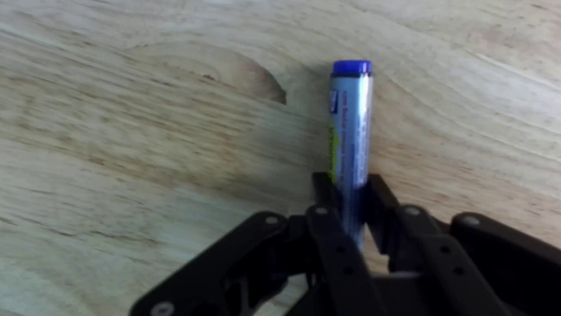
1. which one closer to camera, the blue marker at (x=352, y=127) or point (x=398, y=250)?
point (x=398, y=250)
2. From where this photo was taken, how far away is point (x=332, y=252)?
9.6 centimeters
